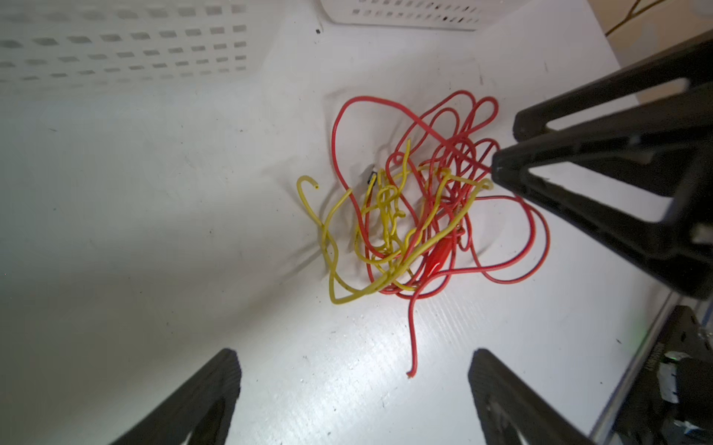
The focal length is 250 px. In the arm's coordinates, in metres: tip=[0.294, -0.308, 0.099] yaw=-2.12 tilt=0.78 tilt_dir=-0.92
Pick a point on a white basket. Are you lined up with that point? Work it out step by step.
White basket: pixel (454, 14)
Going straight down, the gripper lands at: (311, 331)
Error right in the image ~ 0.111 m
Error up in the image ~ 0.254 m
Image right, in the arm's axes = (cos(yaw), sin(yaw)) = (cos(-2.12), sin(-2.12)) = (-0.522, -0.853)
Image up, in the arm's axes = (-sin(yaw), cos(yaw)) = (0.853, -0.522)
Move = error right * image right + error up * image up = 0.111 * (-0.522, -0.853) + 0.254 * (0.853, -0.522) = (0.159, -0.227) m
Goal = tip + move = (0.294, -0.308) + (0.159, -0.227) = (0.453, -0.535) m
Length of the move = sqrt(0.159**2 + (-0.227)**2) = 0.277 m
Lined up (within 0.02 m)? 0.277 >= 0.02, so no
